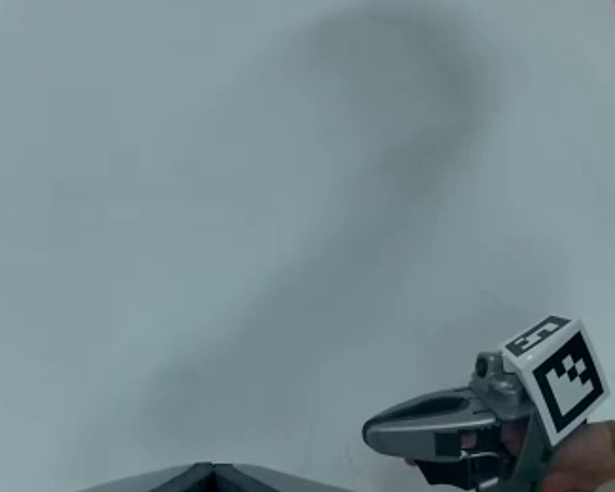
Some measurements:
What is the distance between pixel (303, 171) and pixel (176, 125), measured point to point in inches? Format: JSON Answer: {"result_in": 6.9}
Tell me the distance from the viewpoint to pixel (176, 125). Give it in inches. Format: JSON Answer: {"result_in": 14.1}
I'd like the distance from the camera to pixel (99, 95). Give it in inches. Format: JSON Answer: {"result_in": 14.0}
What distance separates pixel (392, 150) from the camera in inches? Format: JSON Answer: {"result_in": 15.0}
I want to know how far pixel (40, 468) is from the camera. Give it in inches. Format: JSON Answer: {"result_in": 9.7}
